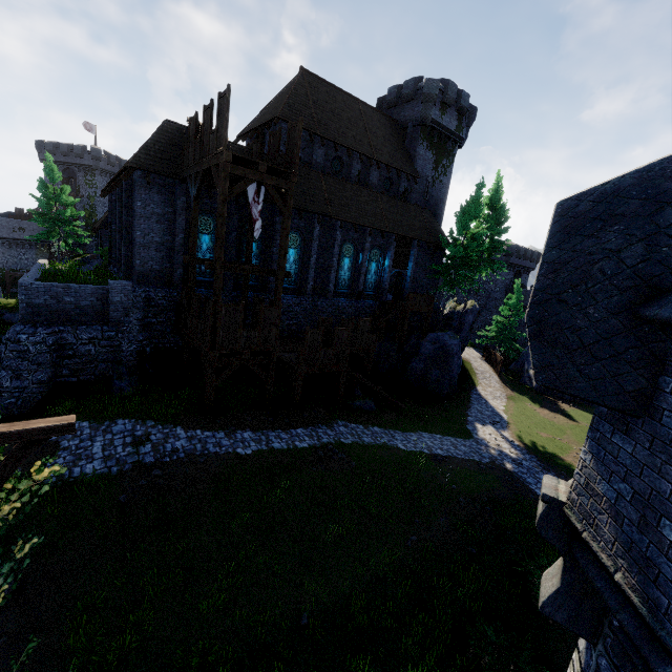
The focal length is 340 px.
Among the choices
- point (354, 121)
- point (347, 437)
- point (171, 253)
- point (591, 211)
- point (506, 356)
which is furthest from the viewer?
point (506, 356)

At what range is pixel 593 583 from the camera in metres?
3.14

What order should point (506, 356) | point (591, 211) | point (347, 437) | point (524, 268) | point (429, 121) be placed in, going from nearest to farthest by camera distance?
point (591, 211)
point (347, 437)
point (429, 121)
point (506, 356)
point (524, 268)

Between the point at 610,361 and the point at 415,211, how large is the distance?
31423mm

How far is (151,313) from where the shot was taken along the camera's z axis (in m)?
18.4

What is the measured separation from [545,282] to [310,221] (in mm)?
22247

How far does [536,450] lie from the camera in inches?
921

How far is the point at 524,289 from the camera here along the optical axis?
5341cm

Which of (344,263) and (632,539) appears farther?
(344,263)

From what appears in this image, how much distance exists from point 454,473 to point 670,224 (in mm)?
17913

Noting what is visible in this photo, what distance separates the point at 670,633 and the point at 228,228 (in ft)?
71.9

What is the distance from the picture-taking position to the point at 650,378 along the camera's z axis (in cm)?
273

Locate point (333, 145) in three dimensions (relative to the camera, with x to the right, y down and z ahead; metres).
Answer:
(-0.21, -15.20, 26.80)

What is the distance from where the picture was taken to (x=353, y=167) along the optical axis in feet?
92.5

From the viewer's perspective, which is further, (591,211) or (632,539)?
(591,211)

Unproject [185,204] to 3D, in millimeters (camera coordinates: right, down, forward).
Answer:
(-8282, -7243, 18469)

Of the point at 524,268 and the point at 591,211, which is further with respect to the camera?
the point at 524,268

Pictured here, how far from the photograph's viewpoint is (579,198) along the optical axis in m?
3.09

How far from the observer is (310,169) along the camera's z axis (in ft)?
80.3

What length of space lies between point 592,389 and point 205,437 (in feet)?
45.0

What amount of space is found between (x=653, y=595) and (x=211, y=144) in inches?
665

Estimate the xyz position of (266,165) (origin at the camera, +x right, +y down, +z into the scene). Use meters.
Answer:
(-2.89, -7.05, 13.88)

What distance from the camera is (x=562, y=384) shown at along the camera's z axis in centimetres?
322
